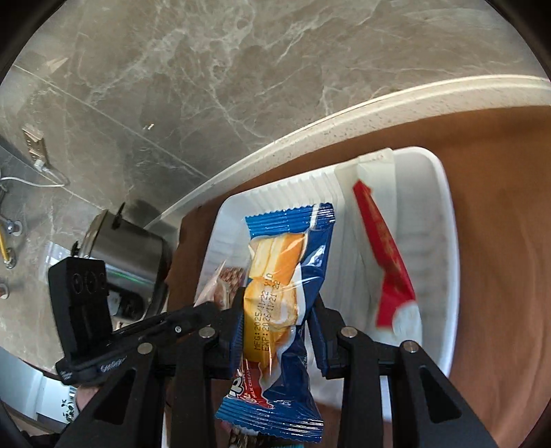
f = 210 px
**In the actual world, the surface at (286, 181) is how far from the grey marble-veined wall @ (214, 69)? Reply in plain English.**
Straight-line distance, the surface at (286, 181) to the grey marble-veined wall @ (214, 69): 14.5 centimetres.

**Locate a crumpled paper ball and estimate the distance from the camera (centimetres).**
I don't see the crumpled paper ball anywhere in the frame.

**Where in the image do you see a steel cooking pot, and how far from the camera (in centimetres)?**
(127, 255), 36.0 centimetres

